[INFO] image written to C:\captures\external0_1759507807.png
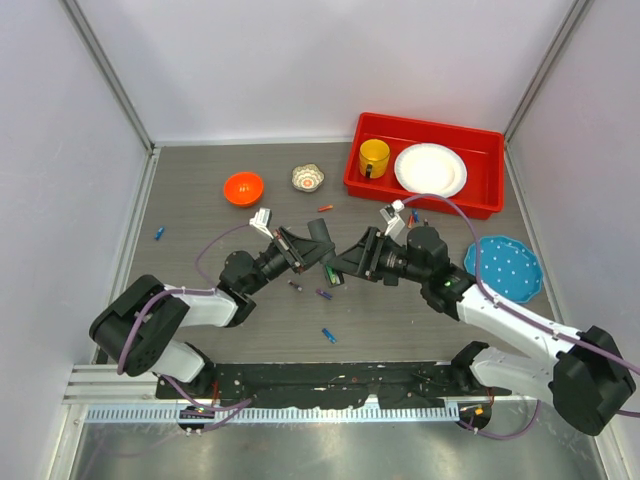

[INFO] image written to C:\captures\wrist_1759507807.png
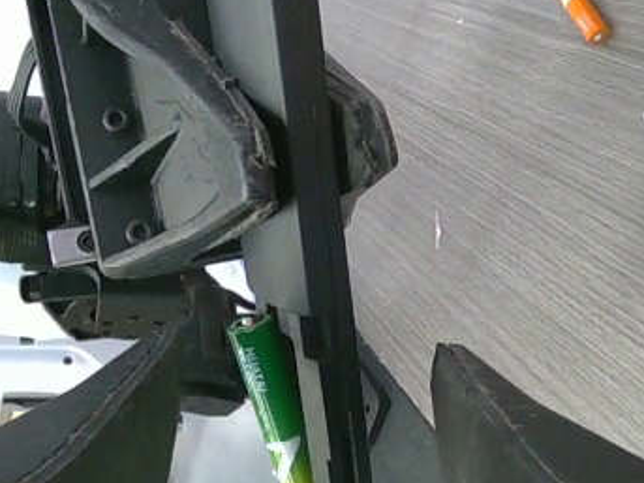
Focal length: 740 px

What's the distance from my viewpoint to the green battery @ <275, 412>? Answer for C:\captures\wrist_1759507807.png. 156 mm
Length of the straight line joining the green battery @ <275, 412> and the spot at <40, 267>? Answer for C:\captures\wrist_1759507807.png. 182 mm
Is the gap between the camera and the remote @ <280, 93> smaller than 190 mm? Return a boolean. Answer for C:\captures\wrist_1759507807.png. true
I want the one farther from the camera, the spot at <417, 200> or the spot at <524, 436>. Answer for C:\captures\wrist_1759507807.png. the spot at <417, 200>
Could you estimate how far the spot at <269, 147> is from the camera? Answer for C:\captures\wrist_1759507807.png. 121 mm
